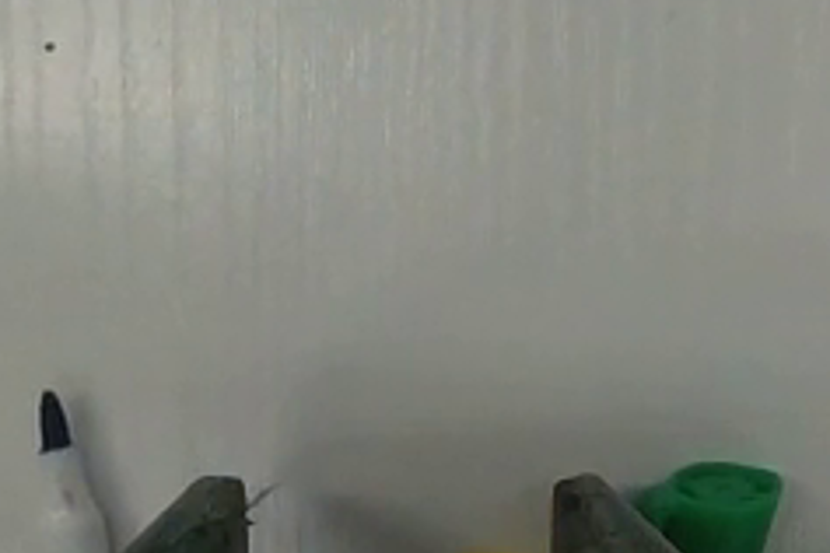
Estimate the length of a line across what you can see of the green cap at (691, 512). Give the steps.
Real size ≈ 1.4 cm
Edge pixels: (637, 495), (764, 537)
Size in the image = √((764 − 637)² + (537 − 495)²) = 134 px
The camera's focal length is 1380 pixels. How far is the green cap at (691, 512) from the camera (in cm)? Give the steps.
Depth = focal length × real size ÷ size in the image = 1380 × 1.4 ÷ 134 = 14.4 cm
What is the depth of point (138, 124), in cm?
15.5
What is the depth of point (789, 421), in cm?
14.7
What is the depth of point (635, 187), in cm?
14.5
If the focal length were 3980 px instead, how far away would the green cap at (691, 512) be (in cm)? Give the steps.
Depth = focal length × real size ÷ size in the image = 3980 × 1.4 ÷ 134 = 41.6 cm
